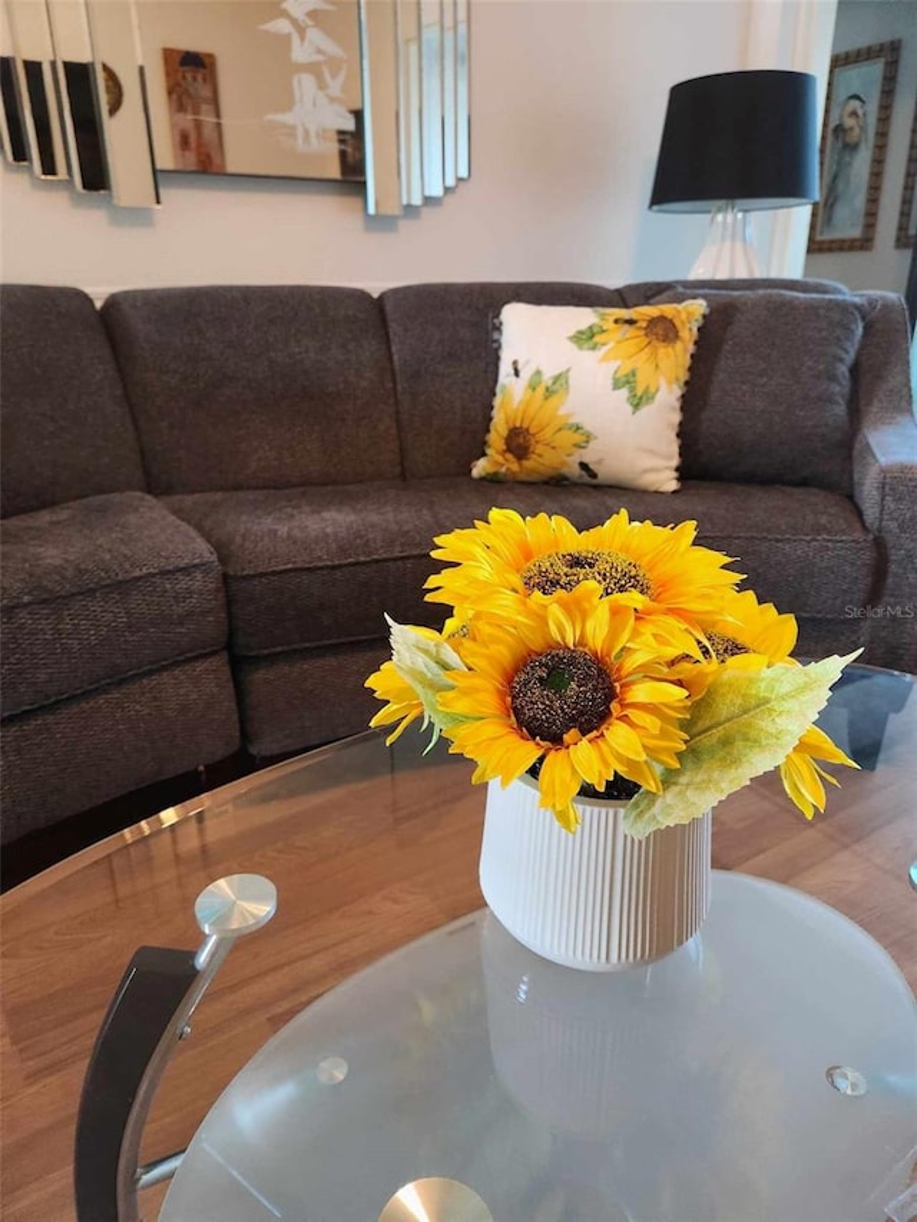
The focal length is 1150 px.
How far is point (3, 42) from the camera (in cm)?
229.3
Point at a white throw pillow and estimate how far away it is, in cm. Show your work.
Location: (592, 394)
Edges: (472, 469), (704, 314)
Size in the image = √((704 - 472)² + (469 - 314)²) = 279 px
Actual size ≈ 56.7 cm
Depth = focal length × actual size / size in the image = 1150 × 56.7 / 279 = 233.7 cm
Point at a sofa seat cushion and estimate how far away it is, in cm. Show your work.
Location: (394, 529)
Edges: (222, 557), (864, 535)
Size in the image = √((864 - 222)² + (557 - 535)²) = 642 px
Actual size ≈ 118.5 cm
Depth = focal length × actual size / size in the image = 1150 × 118.5 / 642 = 212.3 cm
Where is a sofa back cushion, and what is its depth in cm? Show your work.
Location: (257, 386)
Edges: (119, 363), (394, 409)
Size in the image = √((394 - 119)² + (409 - 363)²) = 279 px
Actual size ≈ 58.9 cm
Depth = focal length × actual size / size in the image = 1150 × 58.9 / 279 = 242.8 cm
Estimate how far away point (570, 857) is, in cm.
114.7
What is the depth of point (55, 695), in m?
1.781
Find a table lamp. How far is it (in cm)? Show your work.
Location: (737, 158)
Edges: (695, 277), (768, 70)
Size in the image = √((768 - 695)² + (277 - 70)²) = 219 px
Actual size ≈ 51.0 cm
Depth = focal length × actual size / size in the image = 1150 × 51.0 / 219 = 267.8 cm
